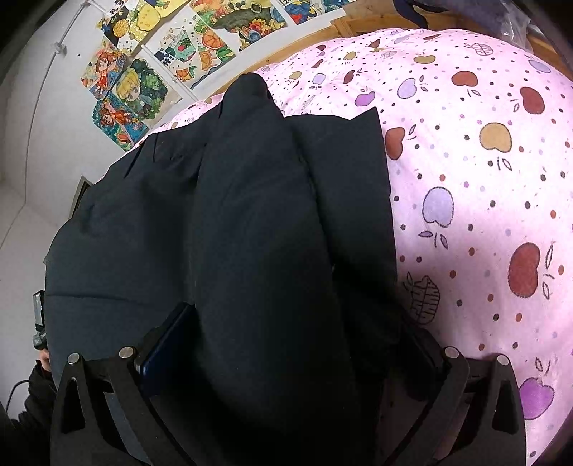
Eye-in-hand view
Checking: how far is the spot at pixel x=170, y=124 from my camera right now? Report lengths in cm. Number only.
36.4
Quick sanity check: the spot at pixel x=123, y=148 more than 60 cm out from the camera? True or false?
true
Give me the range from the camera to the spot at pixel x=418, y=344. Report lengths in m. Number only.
0.068
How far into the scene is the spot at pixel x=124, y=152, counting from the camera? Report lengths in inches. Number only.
37.9
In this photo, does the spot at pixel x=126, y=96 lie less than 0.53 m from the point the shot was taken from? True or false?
false
